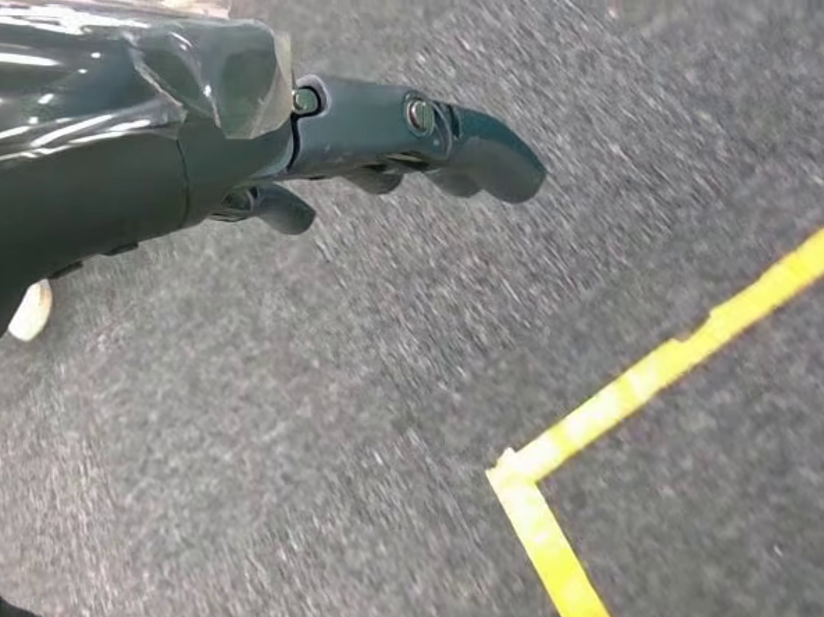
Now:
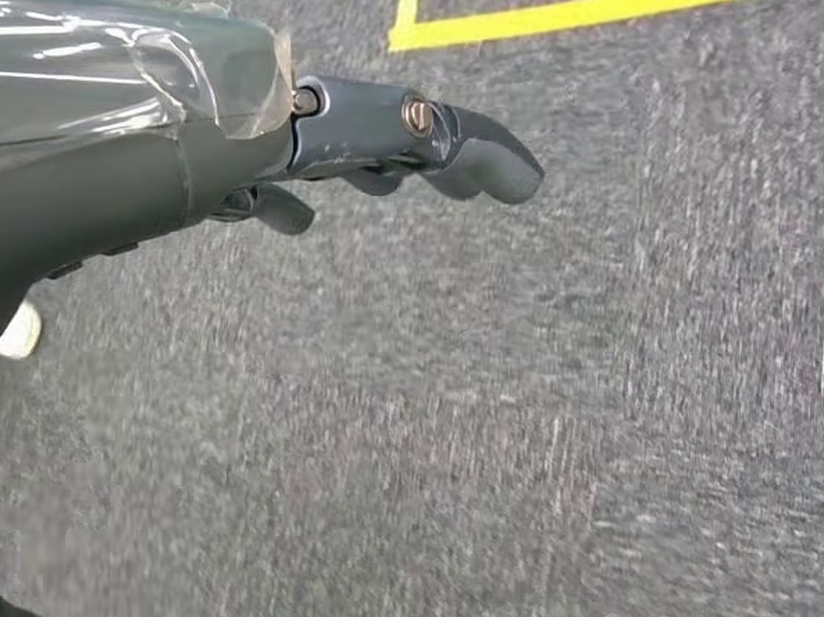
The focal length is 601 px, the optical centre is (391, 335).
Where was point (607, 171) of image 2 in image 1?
[658, 124]
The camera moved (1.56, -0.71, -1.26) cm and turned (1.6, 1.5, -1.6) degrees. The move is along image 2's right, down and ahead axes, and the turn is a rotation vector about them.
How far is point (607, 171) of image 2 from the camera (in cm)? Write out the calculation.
Same point in image 1: (658, 124)
Lens distortion: small
With the camera's turn undone = (658, 124) rotated by (-1.6, -1.5, 1.6) degrees = (642, 152)
Parallax in x = 642 − 607 = 35 px
Pixels from centre = 642 − 391 = 251 px
Depth = (focal length × move right − pixels from centre × move ahead) / parallax = (601 × 1.56 − 251 × (-1.26)) / 35 = (937.56 − (-316.26)) / 35 = 1253.82 / 35 = 35.8 cm
